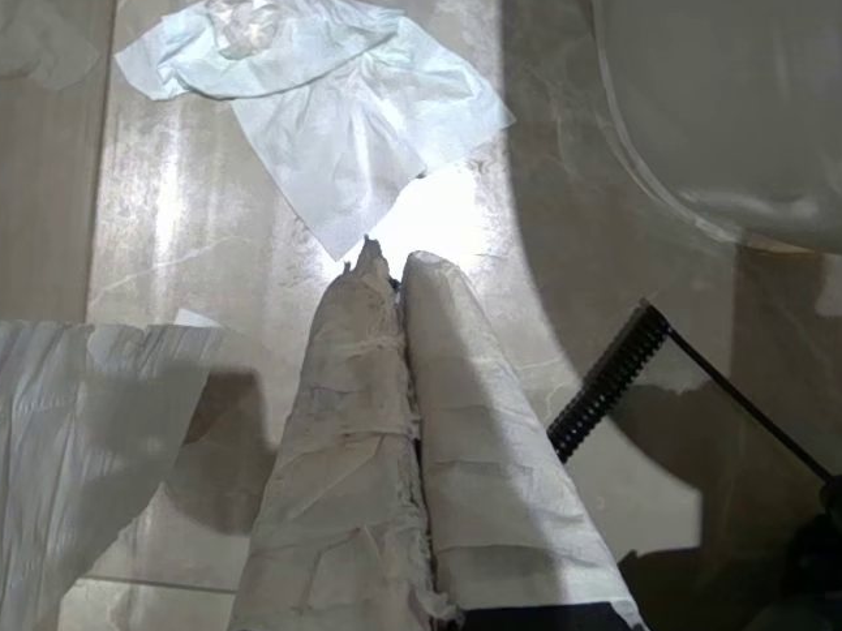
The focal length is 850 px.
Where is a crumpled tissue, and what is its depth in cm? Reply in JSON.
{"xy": [329, 99], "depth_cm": 61.0}
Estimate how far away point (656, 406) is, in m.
0.597
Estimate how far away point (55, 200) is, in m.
0.541
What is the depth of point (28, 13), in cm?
46.6
